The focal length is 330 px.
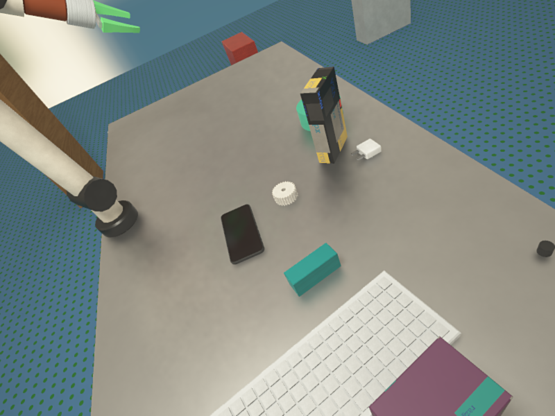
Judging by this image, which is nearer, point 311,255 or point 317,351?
point 317,351

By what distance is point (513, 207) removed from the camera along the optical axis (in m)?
0.533

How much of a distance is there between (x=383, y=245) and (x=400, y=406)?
1.052 feet

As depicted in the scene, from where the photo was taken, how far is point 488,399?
250mm

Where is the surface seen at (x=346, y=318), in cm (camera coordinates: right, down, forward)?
(9.9, 15.8, 47.4)

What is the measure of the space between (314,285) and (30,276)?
6.886 ft

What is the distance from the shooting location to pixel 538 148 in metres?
1.474

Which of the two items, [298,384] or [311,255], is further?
[311,255]

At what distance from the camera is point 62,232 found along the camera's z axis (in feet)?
7.166

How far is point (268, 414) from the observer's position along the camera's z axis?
0.423 metres

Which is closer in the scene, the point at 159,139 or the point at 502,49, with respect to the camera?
the point at 159,139

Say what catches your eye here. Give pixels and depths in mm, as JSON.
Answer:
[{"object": "phone", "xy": [241, 234], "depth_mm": 665}, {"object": "gear", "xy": [284, 193], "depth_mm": 688}, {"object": "box", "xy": [325, 114], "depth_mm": 663}, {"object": "charger", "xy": [367, 149], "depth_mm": 712}]

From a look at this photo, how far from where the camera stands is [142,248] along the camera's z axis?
29.21 inches

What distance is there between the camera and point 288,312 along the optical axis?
528mm

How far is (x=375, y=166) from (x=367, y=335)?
0.366 metres

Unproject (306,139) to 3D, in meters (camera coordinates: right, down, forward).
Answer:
(0.073, -0.172, 0.837)

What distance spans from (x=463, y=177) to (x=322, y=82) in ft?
1.036

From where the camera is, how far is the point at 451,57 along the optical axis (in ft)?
7.195
